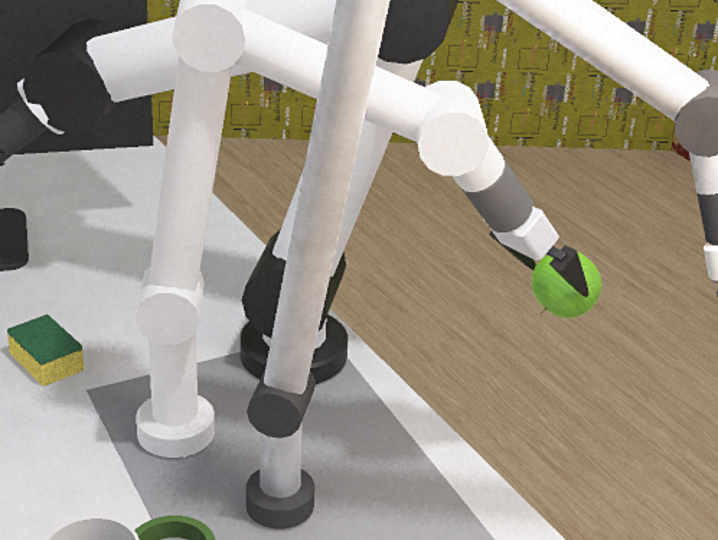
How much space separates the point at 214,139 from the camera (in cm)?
126.4

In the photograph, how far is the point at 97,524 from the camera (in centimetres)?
121.7

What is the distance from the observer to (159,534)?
1337mm

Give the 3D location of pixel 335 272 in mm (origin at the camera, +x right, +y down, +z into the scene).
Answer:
(-30, 3, 1560)

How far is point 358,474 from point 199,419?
19.8 centimetres

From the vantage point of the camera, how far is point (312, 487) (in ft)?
4.50

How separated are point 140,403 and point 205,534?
10.71 inches

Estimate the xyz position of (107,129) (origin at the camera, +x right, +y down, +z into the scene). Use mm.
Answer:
(-361, -202, 1791)

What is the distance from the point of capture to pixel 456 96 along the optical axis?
1205 mm

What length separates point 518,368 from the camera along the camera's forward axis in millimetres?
2900

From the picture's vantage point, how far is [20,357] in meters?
1.59

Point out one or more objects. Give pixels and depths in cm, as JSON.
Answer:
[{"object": "sponge", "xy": [45, 350], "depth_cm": 155.9}]

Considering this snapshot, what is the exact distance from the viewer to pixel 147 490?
55.37 inches

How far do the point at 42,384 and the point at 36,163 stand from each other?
61.0 cm

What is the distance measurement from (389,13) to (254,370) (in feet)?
1.69
